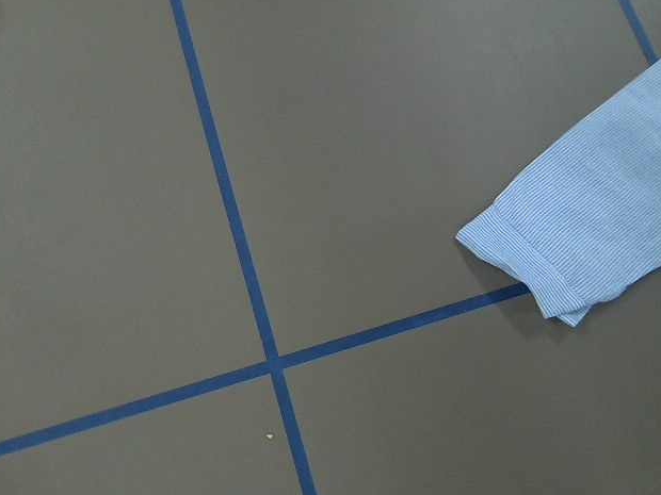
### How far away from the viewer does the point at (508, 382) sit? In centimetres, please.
38.5 centimetres

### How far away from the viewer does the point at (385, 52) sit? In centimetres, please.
44.0 centimetres

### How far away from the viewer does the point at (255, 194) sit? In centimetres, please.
41.0 centimetres

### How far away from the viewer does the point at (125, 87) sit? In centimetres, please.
42.7 centimetres

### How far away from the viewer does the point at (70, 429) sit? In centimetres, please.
37.0 centimetres

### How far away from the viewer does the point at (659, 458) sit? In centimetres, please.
37.7 centimetres

